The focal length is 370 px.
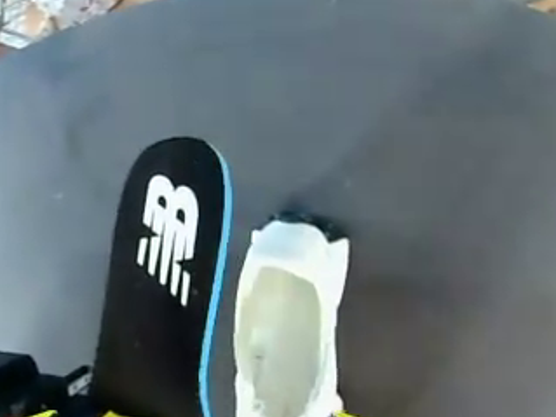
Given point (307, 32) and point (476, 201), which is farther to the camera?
point (307, 32)

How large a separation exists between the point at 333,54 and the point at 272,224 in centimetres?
19.8

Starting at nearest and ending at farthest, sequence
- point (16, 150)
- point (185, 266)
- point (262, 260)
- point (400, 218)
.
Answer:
point (185, 266), point (262, 260), point (400, 218), point (16, 150)

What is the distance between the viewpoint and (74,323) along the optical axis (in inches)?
16.04

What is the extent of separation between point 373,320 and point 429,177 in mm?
150

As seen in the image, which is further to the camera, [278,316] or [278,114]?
[278,114]

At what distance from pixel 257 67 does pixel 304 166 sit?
0.116 meters

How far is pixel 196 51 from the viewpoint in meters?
0.381

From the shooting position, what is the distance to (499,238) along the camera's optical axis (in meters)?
0.328

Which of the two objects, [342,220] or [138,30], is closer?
[342,220]

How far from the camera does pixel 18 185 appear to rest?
1.392ft

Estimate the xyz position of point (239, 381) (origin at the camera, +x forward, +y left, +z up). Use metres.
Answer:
(0.261, 0.026, -0.132)

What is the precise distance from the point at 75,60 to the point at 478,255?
0.522 meters

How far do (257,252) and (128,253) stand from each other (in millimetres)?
102

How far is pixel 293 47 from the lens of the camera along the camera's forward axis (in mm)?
364

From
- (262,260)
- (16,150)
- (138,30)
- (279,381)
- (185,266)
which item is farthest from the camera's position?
(16,150)

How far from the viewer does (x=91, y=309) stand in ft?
1.322

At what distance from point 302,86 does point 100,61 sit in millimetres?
251

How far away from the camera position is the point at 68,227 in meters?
0.408

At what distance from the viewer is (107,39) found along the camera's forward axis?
0.400 metres

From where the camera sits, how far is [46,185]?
41.5cm

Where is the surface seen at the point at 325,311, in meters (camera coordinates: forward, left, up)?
(0.268, -0.037, -0.075)

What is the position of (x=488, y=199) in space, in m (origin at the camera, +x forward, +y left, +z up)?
(0.331, -0.215, 0.019)
